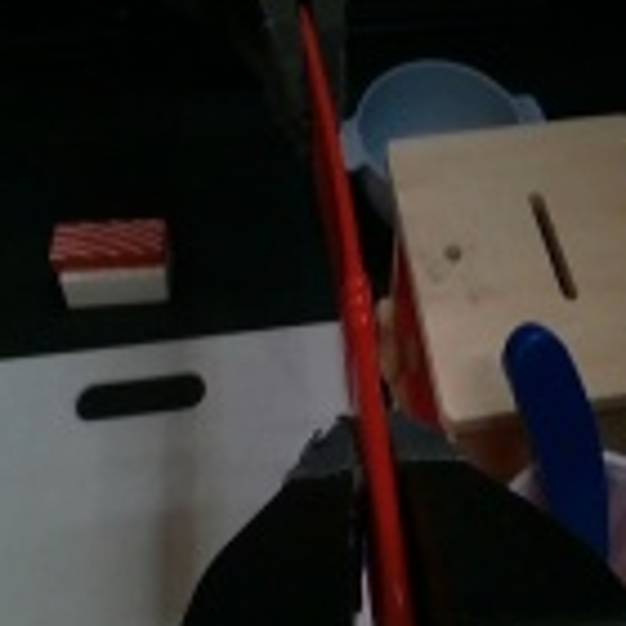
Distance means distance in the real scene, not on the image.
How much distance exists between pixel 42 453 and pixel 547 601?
38.9 cm

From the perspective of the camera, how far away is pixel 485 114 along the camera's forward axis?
20.89 inches

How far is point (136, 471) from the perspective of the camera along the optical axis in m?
0.409

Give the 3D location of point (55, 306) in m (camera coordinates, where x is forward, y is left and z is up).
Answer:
(0.473, 0.171, 0.003)

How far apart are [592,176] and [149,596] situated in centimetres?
28.0

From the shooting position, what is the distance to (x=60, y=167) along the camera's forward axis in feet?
1.788

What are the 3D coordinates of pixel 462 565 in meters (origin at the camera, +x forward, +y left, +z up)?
(0.084, -0.018, -0.023)

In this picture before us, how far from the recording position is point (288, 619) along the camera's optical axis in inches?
3.02

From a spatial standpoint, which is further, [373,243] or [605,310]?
[373,243]

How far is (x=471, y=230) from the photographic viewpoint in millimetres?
325

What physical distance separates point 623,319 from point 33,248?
0.391 m

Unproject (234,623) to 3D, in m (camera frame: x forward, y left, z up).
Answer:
(0.077, 0.009, -0.026)

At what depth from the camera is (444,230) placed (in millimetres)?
325

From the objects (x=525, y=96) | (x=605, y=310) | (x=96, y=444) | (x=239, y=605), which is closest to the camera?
(x=239, y=605)

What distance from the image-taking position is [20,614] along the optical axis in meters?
0.364

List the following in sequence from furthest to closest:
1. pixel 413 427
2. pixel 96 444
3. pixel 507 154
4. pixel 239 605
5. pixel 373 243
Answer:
pixel 373 243
pixel 96 444
pixel 507 154
pixel 413 427
pixel 239 605

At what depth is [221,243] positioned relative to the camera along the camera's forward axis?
1.654ft

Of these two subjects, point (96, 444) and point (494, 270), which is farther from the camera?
point (96, 444)

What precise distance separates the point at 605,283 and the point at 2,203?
422 mm

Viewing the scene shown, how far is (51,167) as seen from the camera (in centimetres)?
54.5

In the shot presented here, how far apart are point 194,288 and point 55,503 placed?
14.2 cm

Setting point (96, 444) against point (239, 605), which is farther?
point (96, 444)
